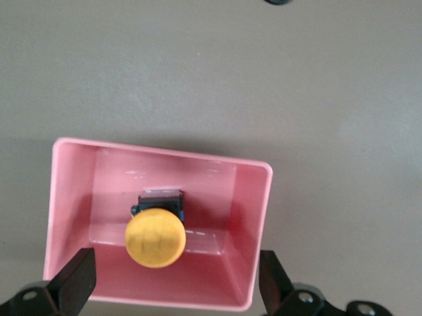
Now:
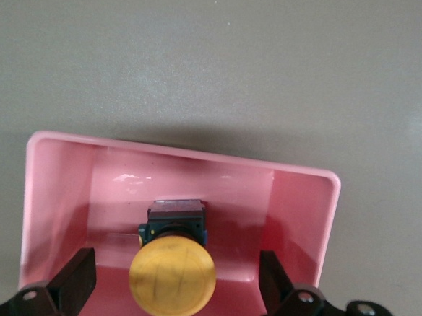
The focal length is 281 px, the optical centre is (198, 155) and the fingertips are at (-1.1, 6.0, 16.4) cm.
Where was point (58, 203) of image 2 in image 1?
[72, 194]
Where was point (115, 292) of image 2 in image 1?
[116, 261]
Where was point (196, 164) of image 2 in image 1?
[175, 161]
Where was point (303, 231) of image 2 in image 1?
[252, 211]
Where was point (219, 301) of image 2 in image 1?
[194, 267]
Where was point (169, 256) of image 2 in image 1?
[152, 221]
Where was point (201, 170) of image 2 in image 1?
[179, 166]
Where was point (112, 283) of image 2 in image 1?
[113, 256]
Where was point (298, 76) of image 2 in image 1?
[253, 93]
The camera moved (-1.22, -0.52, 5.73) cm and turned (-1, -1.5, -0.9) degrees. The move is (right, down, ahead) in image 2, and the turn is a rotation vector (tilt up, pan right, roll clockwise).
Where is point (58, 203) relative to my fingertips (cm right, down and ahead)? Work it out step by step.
In image 1: (72, 194)
Lens distortion: small
Corrected for the turn = (72, 194) rotated by (1, 1.5, 0.9) degrees = (80, 187)
Parallax in x = 80 - 58 = 22 px
Pixels from centre = 80 - 198 = -118 px
Depth = (focal length * move right - pixels from centre * move ahead) / parallax = (281 * (-1.22) - (-118) * 5.73) / 22 = (-342.82 - (-676.14)) / 22 = 333.32 / 22 = 15.2 cm
Right of the camera = (x - centre x) * depth / focal length = (58 - 198) * 15.2 / 281 = -7.6 cm
Down from the camera = (y - centre y) * depth / focal length = (203 - 155) * 15.2 / 281 = 2.6 cm
From the fingertips = (right, down, depth) - fingertips = (-7.6, 2.6, 15.2) - (-1.1, 6.0, 16.4) = (-6.5, -3.4, -1.2) cm
If I closed now, would that point be between the fingertips? no
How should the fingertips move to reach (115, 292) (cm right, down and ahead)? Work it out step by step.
In image 1: (116, 261)
Lens distortion: small
Corrected for the turn = (116, 261) rotated by (1, 1.5, 0.9) degrees = (123, 253)
Parallax in y = 253 - 292 = -39 px
Pixels from centre = 253 - 155 = 98 px
Depth = (focal length * move down - pixels from centre * move ahead) / parallax = (281 * (-0.52) - 98 * 5.73) / (-39) = (-146.12 - 561.54) / (-39) = -707.66 / (-39) = 18.1 cm
Right of the camera = (x - centre x) * depth / focal length = (115 - 198) * 18.1 / 281 = -5.3 cm
Down from the camera = (y - centre y) * depth / focal length = (292 - 155) * 18.1 / 281 = 8.8 cm
From the fingertips = (right, down, depth) - fingertips = (-5.3, 8.8, 18.1) - (-1.1, 6.0, 16.4) = (-4.2, 2.8, 1.7) cm
If I closed now, would that point be between the fingertips? no
